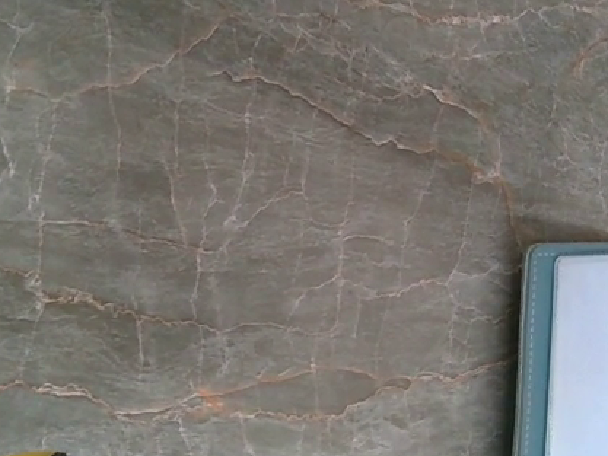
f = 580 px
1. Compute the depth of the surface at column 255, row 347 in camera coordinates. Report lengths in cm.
18.1 centimeters.
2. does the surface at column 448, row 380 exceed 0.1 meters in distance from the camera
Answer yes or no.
Yes.
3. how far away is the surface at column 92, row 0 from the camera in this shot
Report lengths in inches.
6.4 inches.
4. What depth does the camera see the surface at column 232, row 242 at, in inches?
7.0 inches.
